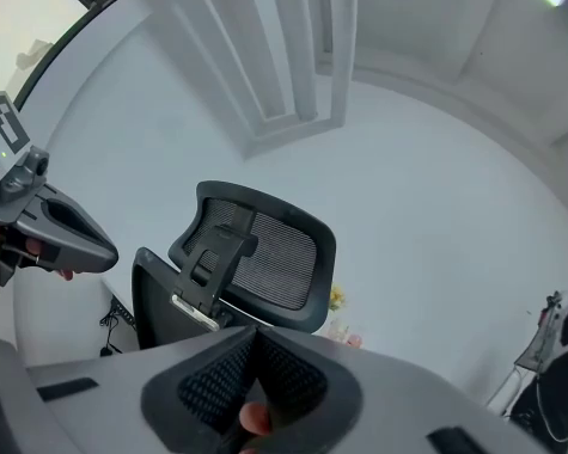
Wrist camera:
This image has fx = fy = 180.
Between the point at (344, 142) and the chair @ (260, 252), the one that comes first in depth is the chair @ (260, 252).
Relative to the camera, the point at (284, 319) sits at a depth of 24cm.
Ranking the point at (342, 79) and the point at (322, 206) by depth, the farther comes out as the point at (322, 206).
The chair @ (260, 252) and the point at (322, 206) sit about 72cm from each other.
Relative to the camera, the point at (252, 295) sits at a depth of 25cm.
